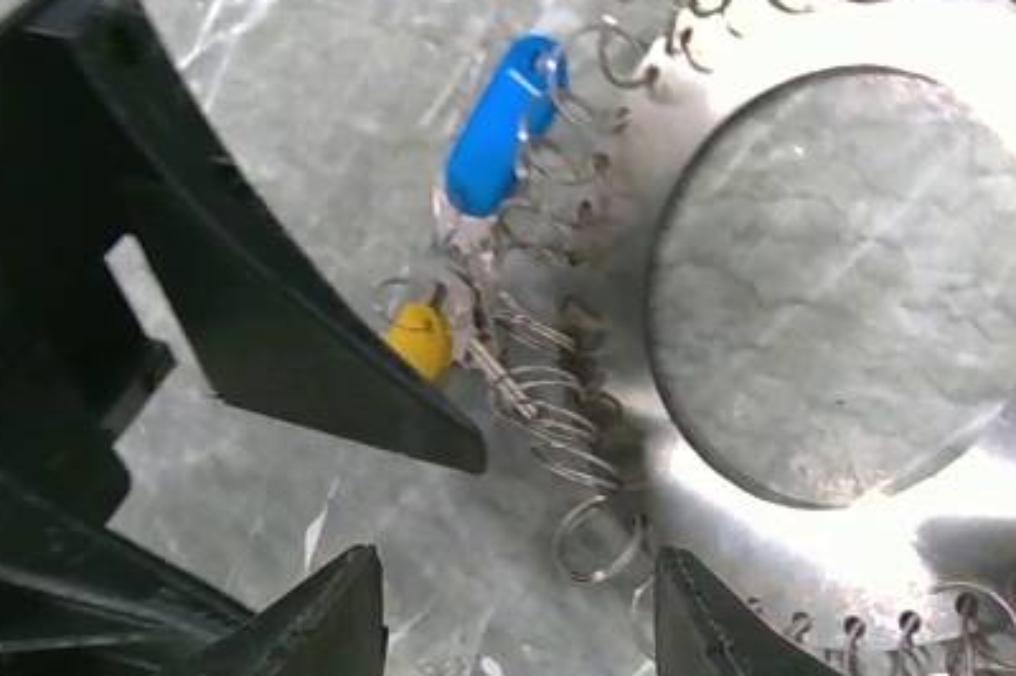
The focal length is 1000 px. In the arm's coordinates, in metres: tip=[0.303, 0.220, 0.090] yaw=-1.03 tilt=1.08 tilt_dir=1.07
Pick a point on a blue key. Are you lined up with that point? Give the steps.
Blue key: at (499, 115)
Where the gripper would land if lowered vertically: (792, 531)
Gap right in the picture: about -0.079 m
Gap up in the picture: about 0.101 m
Picture right, in the arm's axes = (cos(yaw), sin(yaw)) = (cos(-1.03), sin(-1.03)) = (0.515, -0.857)
Picture up, in the arm's axes = (-sin(yaw), cos(yaw)) = (0.857, 0.515)
Move = gap right * picture right + gap up * picture up = -0.079 * (0.515, -0.857) + 0.101 * (0.857, 0.515) = (0.046, 0.120) m
New position = tip + move = (0.303, 0.220) + (0.046, 0.120) = (0.349, 0.340) m
Distance to move = sqrt(0.046^2 + 0.120^2) = 0.129 m
Lined up (within 0.02 m)? 0.129 >= 0.02, so no
